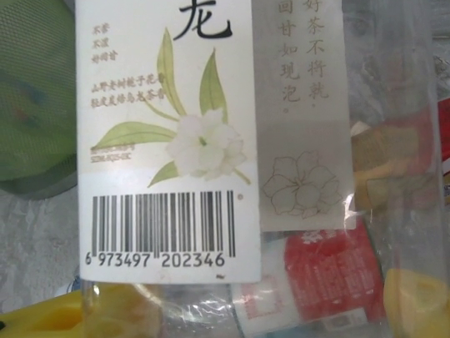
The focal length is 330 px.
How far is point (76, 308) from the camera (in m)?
0.071
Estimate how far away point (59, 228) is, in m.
0.377
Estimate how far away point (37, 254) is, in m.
0.363
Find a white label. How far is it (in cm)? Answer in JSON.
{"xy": [169, 187], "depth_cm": 5.4}
